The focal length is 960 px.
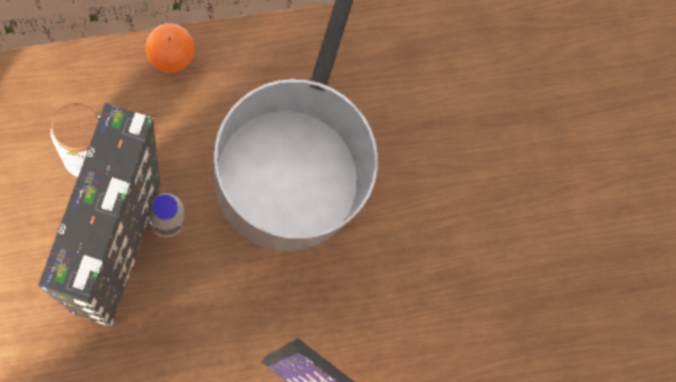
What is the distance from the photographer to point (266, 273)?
4.088 feet

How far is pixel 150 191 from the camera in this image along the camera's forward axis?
114.4 cm

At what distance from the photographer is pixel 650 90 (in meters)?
1.388

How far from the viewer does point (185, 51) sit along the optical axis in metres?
1.243

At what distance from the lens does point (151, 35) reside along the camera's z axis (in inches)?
48.91

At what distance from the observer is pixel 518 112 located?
1350 millimetres

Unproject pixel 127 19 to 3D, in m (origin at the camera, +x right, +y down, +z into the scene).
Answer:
(-0.470, -0.383, 2.120)

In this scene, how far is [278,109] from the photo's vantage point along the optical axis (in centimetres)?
128.5

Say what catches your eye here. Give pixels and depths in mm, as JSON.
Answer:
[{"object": "pot", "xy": [297, 150], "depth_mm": 1285}, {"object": "box", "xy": [105, 217], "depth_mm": 925}]

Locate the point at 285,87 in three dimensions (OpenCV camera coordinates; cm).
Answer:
(-6.6, -12.9, 120.6)

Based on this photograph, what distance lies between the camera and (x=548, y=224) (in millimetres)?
1322
